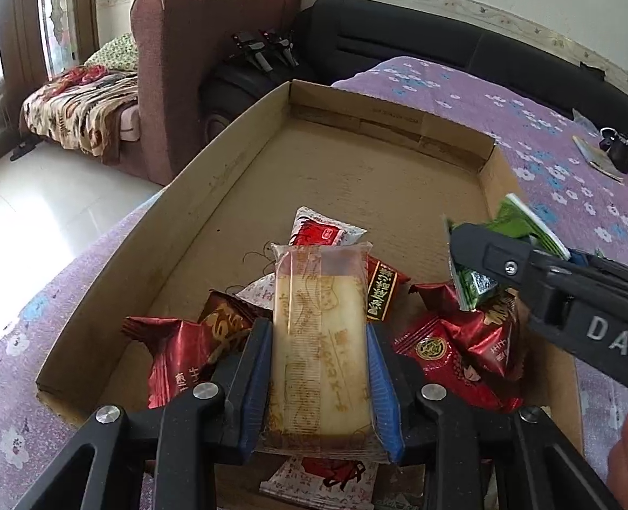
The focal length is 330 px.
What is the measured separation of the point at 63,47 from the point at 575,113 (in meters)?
3.536

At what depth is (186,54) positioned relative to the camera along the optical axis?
1.005 metres

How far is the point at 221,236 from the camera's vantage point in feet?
0.606

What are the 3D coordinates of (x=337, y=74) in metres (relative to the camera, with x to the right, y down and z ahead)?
(0.107, -0.841, 1.376)

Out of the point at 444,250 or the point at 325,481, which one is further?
the point at 444,250

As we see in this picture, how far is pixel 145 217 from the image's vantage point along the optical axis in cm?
13.9

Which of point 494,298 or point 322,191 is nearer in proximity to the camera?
point 494,298

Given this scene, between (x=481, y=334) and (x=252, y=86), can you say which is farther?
(x=252, y=86)

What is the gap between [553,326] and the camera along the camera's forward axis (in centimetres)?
7.0

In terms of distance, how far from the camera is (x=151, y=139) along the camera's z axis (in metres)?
1.222

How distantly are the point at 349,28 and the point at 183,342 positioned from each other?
5.371 ft

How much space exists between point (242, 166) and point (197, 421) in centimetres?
18.8

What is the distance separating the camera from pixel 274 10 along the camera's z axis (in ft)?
4.158

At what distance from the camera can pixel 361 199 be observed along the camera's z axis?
8.82 inches

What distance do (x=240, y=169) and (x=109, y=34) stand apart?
3176 mm

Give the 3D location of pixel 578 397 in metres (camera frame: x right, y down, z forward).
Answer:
(0.114, 0.064, 0.100)

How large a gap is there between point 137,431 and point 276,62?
143.9 cm

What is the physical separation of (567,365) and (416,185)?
0.575 ft

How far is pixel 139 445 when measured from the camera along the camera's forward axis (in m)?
0.064

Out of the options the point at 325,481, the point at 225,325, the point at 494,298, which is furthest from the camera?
the point at 494,298

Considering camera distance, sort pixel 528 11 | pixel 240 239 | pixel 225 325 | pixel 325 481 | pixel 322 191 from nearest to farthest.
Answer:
pixel 325 481, pixel 225 325, pixel 240 239, pixel 322 191, pixel 528 11

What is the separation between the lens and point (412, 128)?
0.914 ft

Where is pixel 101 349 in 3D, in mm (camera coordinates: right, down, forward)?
(-89, 41, 115)
